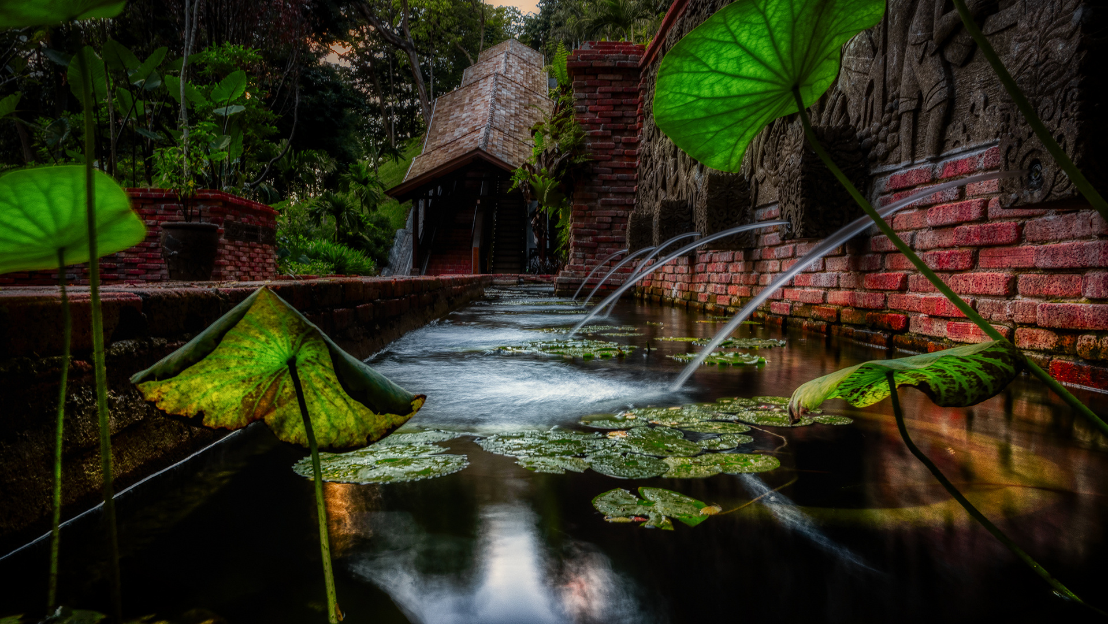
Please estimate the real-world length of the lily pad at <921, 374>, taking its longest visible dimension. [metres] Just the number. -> 0.245
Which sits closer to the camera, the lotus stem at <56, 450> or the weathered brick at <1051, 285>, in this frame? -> lotus stem
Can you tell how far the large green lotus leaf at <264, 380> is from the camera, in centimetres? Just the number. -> 72.6
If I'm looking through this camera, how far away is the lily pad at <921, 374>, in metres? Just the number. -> 0.676
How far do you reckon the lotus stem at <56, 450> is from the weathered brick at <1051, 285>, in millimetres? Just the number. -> 2081
